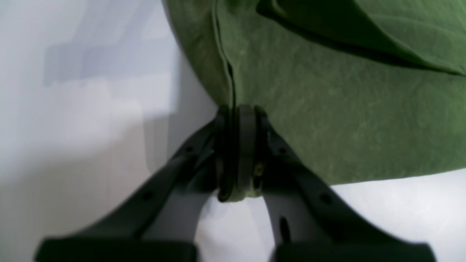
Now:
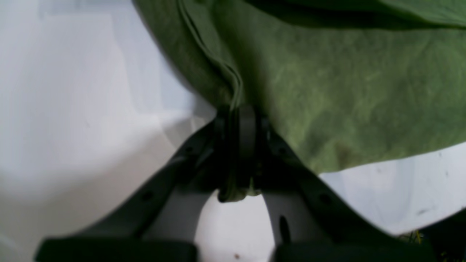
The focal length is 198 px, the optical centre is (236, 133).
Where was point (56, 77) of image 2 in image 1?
out of view
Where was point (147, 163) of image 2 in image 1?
out of view
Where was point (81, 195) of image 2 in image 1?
out of view
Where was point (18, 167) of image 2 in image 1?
out of view
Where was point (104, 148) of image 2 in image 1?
out of view
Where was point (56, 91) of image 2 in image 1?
out of view
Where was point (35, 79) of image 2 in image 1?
out of view
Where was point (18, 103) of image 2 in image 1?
out of view
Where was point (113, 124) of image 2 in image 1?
out of view
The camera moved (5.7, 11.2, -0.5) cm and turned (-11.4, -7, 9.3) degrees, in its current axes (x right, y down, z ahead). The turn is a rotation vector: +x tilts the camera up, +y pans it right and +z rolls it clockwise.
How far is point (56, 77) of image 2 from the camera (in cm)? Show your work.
Same point in image 1: out of view, so can't triangulate
Depth ≈ 12.2 cm
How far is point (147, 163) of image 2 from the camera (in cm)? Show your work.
Same point in image 1: out of view, so can't triangulate
Depth ≈ 11.9 cm
